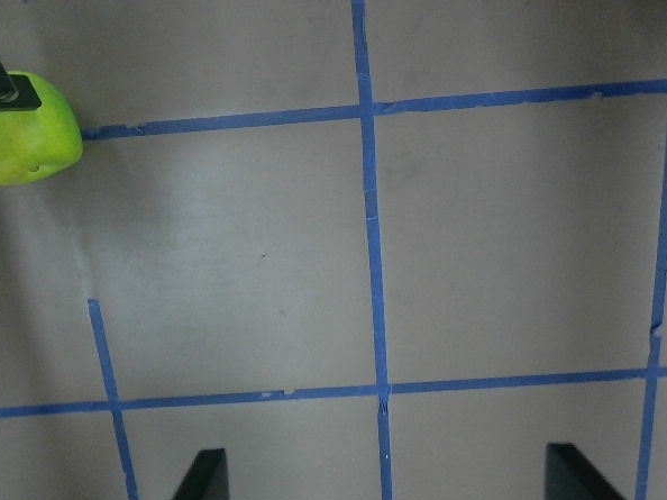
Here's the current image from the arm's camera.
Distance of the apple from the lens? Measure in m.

0.352

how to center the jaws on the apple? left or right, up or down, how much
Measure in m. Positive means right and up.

[-0.225, 0.120]

